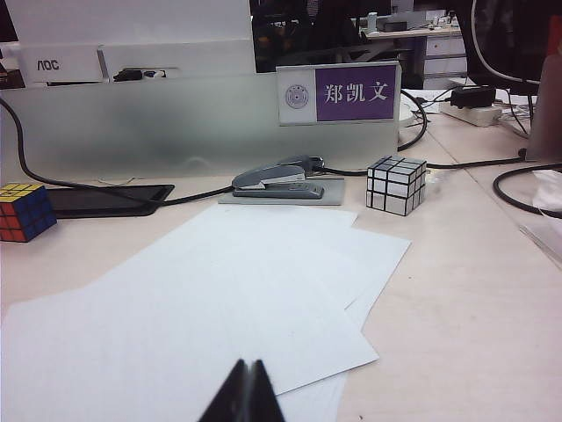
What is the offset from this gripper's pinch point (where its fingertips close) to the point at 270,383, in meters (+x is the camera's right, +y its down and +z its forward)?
(-0.002, 0.090, 0.197)

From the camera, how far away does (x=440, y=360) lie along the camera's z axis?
11.98 inches

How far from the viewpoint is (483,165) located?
0.651 metres

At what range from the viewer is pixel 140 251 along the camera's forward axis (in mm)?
479

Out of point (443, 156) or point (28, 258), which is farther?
point (443, 156)

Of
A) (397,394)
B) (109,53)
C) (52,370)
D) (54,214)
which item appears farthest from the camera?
(109,53)

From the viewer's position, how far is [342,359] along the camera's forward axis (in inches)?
12.19

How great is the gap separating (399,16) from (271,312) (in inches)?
152.11

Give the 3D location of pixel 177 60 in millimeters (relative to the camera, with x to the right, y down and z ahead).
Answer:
(-203, -280, 753)

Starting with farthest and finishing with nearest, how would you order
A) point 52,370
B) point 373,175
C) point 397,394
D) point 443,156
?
point 443,156, point 373,175, point 52,370, point 397,394

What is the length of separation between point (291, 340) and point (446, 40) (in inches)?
148.01

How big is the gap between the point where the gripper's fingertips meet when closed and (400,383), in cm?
23.0

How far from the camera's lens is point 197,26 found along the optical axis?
72.8 cm

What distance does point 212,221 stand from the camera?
53.5cm

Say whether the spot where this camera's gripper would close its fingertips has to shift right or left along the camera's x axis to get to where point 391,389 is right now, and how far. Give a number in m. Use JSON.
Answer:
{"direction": "right", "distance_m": 0.083}

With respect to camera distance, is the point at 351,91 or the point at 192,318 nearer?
the point at 192,318

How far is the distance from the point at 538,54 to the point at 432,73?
312.2 cm

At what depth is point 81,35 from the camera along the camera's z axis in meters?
0.794

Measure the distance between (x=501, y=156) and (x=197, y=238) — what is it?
1.726 feet

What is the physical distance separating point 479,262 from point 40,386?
41.0 cm

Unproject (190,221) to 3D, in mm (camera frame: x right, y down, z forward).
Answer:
(-130, 17, 540)

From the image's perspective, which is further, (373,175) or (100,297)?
(373,175)

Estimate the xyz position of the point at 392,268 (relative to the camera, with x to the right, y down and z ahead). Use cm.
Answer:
(10.9, 6.1, 41.2)

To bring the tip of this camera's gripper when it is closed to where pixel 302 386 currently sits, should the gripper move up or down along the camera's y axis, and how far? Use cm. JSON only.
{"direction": "down", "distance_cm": 9.1}

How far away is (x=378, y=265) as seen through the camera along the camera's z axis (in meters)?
0.417

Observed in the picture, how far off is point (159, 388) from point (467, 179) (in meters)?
0.510

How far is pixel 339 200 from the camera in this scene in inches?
22.07
